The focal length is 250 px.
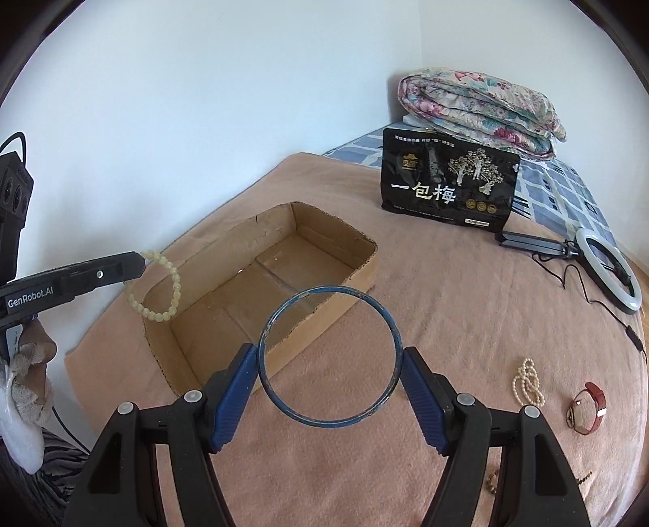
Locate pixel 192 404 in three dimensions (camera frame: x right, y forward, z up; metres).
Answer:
(-0.045, 0.068, -0.042)

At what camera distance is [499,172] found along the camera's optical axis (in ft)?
0.992

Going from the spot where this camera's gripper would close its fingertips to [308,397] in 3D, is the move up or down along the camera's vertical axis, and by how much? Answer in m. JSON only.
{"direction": "down", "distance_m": 0.078}

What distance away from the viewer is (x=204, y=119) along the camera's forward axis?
1.208 feet

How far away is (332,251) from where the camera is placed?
343mm

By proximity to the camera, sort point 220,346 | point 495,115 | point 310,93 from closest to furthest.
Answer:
point 220,346
point 310,93
point 495,115

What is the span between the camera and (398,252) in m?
0.352

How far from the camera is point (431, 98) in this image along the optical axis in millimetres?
756

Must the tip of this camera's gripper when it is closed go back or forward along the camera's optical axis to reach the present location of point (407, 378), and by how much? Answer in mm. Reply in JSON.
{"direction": "back", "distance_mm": 29}

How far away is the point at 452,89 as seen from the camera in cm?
67.2

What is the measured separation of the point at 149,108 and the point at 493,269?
0.623 meters

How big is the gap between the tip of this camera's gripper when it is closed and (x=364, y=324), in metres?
0.155

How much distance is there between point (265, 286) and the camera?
321 millimetres

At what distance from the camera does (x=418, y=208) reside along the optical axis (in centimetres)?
39.7

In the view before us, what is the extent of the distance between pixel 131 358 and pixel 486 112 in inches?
50.03

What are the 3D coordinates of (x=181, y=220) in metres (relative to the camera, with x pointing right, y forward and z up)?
(-0.294, 0.432, 0.123)

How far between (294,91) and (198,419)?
2.255ft

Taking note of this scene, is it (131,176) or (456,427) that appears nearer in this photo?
(456,427)

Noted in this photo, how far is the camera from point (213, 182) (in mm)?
457

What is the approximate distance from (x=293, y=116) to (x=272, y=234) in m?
0.402

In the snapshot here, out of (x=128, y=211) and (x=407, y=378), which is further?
(x=128, y=211)

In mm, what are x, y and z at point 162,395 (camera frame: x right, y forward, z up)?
(-196, 229, -136)

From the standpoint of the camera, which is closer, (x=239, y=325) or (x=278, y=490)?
(x=278, y=490)

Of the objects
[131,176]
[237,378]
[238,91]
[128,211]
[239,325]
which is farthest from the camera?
[238,91]

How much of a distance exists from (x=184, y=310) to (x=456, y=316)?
0.353 metres

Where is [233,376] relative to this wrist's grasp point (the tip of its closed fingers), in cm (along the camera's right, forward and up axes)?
(-3.7, -4.1, 0.0)

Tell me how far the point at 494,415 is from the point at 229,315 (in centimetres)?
29.3
